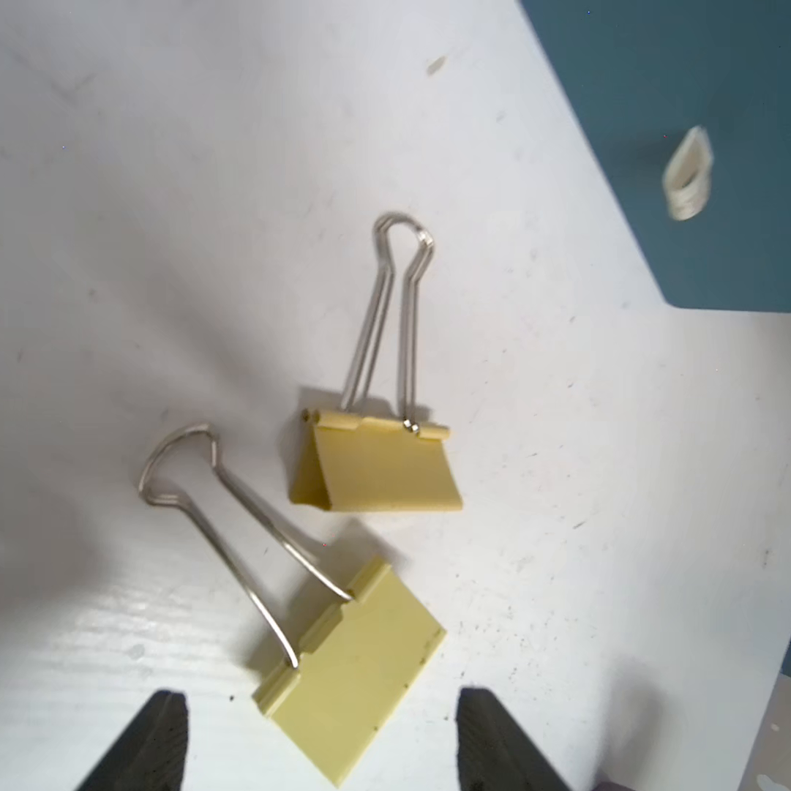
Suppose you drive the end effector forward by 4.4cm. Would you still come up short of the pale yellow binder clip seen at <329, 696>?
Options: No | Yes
No

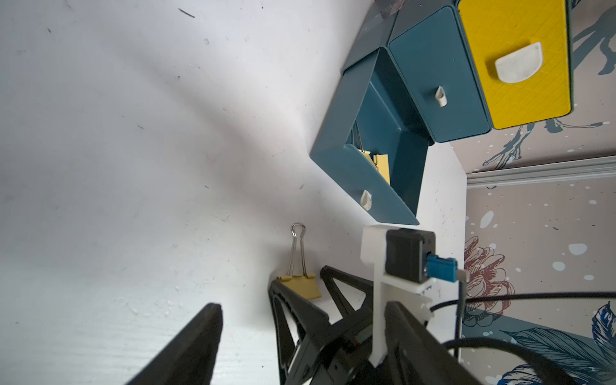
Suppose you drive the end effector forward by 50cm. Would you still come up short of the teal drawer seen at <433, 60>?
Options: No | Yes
No

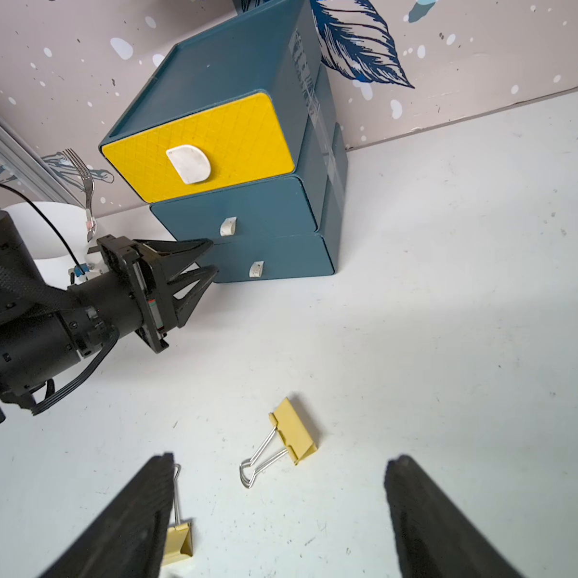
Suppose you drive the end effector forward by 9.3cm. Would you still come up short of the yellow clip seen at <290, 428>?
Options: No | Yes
Yes

